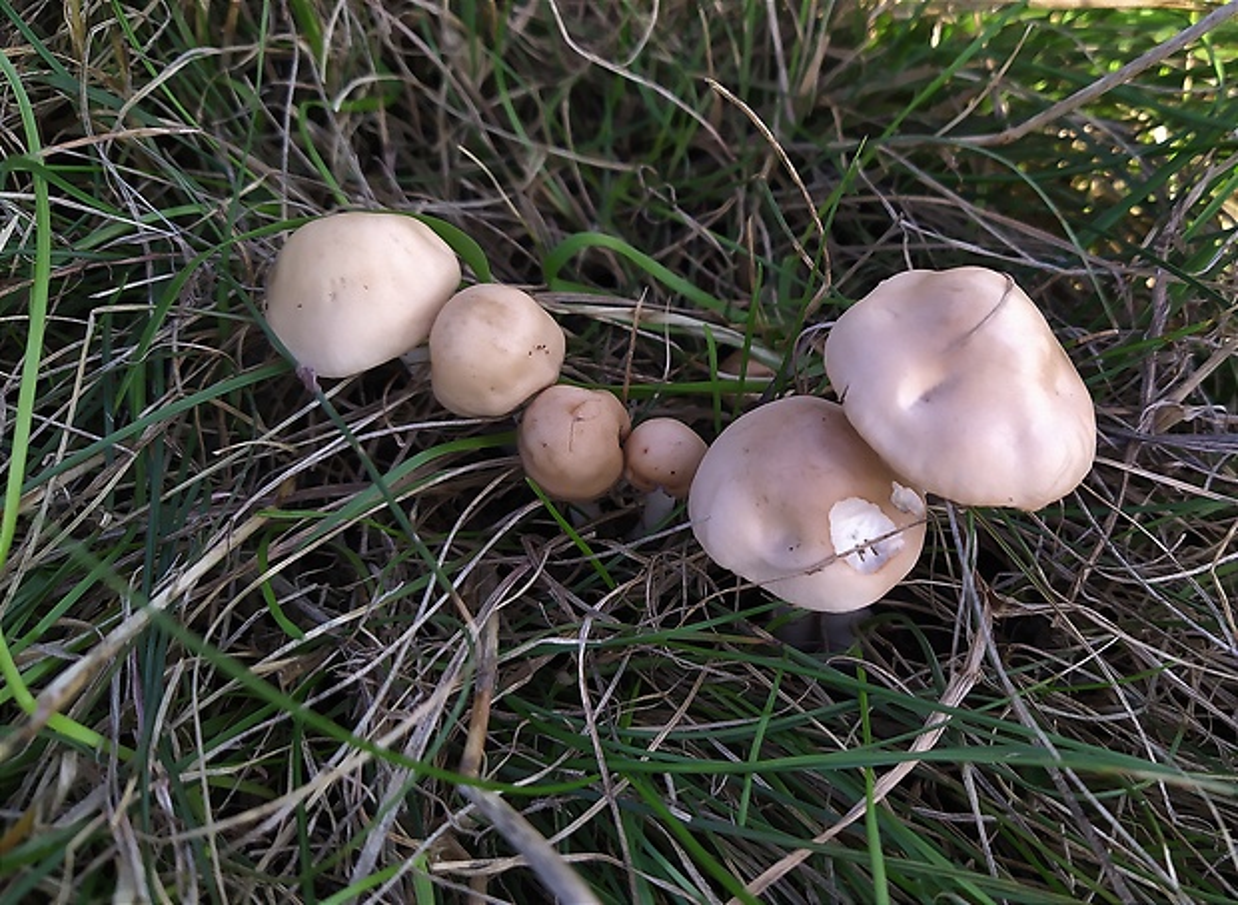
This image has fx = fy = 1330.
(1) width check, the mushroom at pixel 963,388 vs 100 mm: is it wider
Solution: no
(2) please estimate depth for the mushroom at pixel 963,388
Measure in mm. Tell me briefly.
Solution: The z-distance from the camera to the mushroom at pixel 963,388 is 211 mm.
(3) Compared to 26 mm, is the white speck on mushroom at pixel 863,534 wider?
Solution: no
